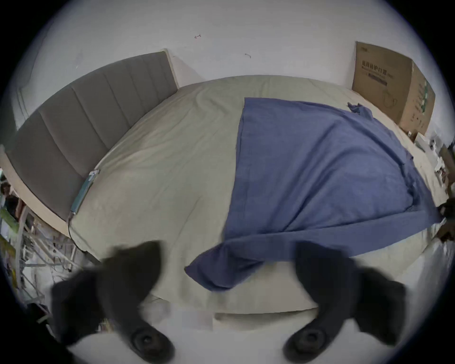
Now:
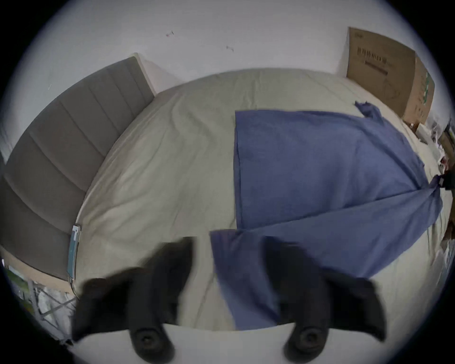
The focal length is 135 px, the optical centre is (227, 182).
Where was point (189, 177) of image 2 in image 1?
[207, 129]
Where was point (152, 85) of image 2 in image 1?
[176, 80]
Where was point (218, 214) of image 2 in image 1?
[225, 144]
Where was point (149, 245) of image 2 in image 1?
[169, 164]
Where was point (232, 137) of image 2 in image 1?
[240, 111]
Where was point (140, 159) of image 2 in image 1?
[168, 123]
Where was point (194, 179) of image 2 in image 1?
[211, 129]
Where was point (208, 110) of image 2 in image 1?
[225, 97]
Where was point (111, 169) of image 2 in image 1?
[140, 131]
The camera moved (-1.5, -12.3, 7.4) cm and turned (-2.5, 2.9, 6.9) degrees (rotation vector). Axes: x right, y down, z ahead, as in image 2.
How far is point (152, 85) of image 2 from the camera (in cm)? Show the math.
Match in image 1: (176, 80)
Lens distortion: too large to triangulate
Depth ≈ 70.0 cm
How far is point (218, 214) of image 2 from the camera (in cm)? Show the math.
Match in image 1: (225, 144)
Lens distortion: small
Corrected for the turn = (225, 144) rotated by (2.5, -2.9, -6.9) degrees = (213, 138)
Shift in y = 138 − 214 = -76 px
Pixels from centre = 138 − 182 = -44 px
Depth = (focal length × move down − pixels from centre × move ahead) / shift = (135 × (-12.3) − (-44) × 7.4) / (-76) = (-1660.5 − (-325.6)) / (-76) = -1334.9 / (-76) = 17.6 cm
